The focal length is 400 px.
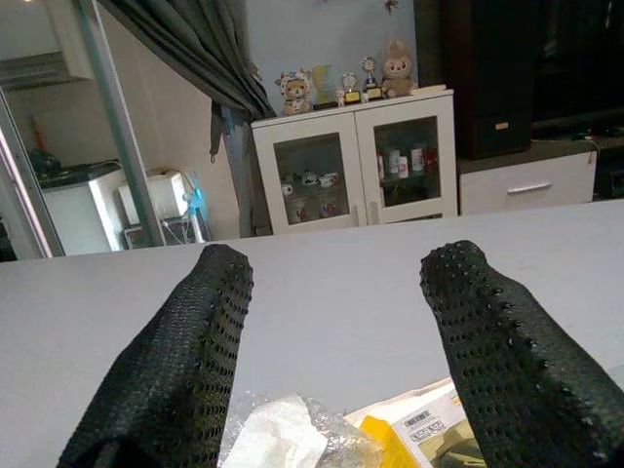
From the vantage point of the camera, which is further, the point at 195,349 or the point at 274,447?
the point at 274,447

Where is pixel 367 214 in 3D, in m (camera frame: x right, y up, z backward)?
(0.190, 0.052, -1.320)

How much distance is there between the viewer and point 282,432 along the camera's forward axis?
207 millimetres

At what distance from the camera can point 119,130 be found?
1501 millimetres

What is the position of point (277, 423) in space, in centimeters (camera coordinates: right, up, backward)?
(-1.7, -10.4, -21.2)

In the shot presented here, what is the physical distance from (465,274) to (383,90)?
1475 millimetres

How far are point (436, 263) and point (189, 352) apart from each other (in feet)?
0.216

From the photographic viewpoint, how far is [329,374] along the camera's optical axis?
0.325 meters

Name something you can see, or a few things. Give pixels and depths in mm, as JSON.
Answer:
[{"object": "yellow packet", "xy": [389, 444], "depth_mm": 199}]

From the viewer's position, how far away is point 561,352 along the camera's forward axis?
0.200 feet

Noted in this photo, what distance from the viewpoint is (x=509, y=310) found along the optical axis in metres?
0.070

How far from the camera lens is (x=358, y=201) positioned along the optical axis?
4.302ft

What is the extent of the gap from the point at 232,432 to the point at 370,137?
1145mm

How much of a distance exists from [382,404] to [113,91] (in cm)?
158.0

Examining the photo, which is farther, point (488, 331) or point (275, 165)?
point (275, 165)

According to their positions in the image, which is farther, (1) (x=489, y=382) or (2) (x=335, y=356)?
(2) (x=335, y=356)

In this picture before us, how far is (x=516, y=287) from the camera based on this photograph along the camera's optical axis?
0.247 feet

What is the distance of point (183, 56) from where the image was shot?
136.6 centimetres
